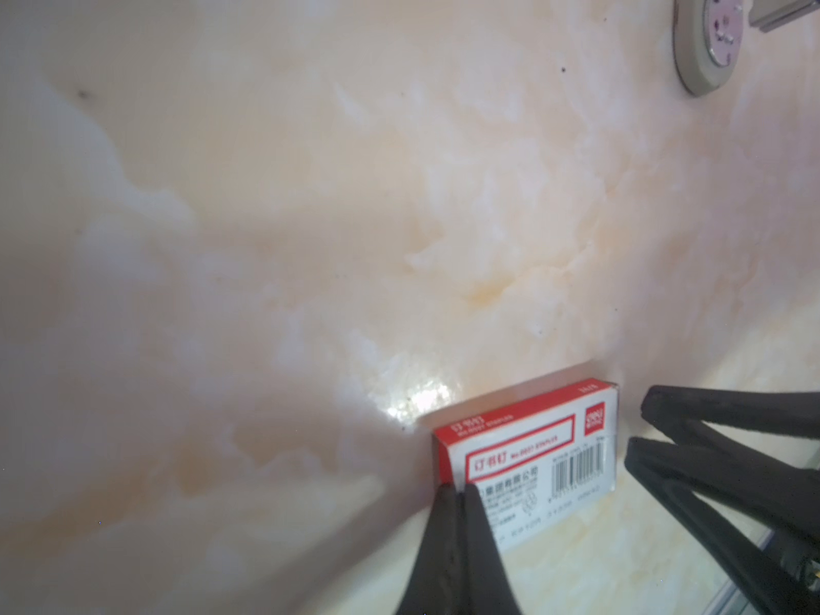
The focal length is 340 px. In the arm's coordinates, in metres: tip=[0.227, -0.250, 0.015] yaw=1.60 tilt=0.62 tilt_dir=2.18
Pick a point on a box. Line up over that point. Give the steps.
Box: at (529, 447)
Going straight down, the gripper lands at: (436, 486)
Error right in the image ≈ 0.026 m
Error up in the image ≈ 0.009 m
Image right, in the arm's axes = (cos(yaw), sin(yaw)) = (cos(1.60), sin(1.60)) = (-0.029, 1.000)
Image up, in the arm's axes = (-sin(yaw), cos(yaw)) = (-1.000, -0.029)
Move = error right × image right + error up × image up = 0.026 × (-0.029, 1.000) + 0.009 × (-1.000, -0.029) = (-0.010, 0.026) m
New position = tip + move = (0.227, -0.250) + (-0.010, 0.026) = (0.217, -0.224) m
Length of the move = √((-0.010)² + 0.026²) = 0.028 m
Lined up before the move (within 0.02 m)? 0.028 ≥ 0.02, so no
